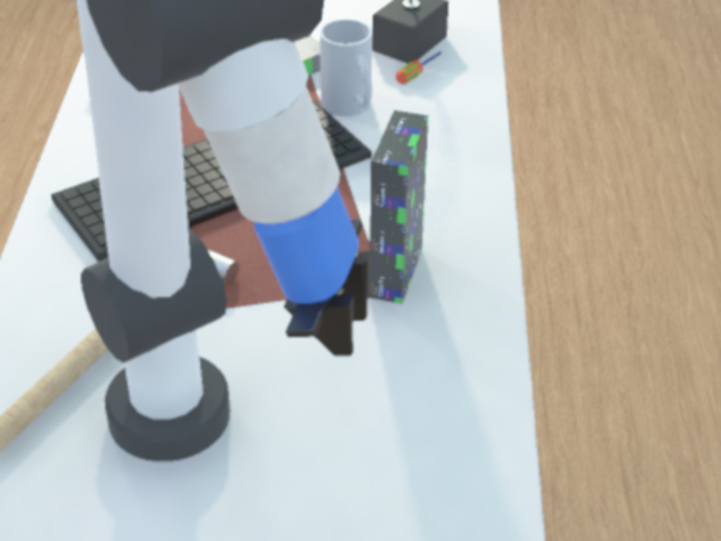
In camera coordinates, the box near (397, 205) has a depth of 124 centimeters.
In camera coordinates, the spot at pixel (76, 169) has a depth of 150 centimeters.
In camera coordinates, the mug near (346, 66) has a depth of 154 centimeters.
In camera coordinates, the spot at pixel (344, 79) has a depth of 155 centimeters.
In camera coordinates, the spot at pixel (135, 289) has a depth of 105 centimeters.
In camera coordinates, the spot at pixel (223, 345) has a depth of 128 centimeters.
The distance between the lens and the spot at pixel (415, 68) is 165 centimeters.
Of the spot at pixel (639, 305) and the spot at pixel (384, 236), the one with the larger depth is the spot at pixel (639, 305).
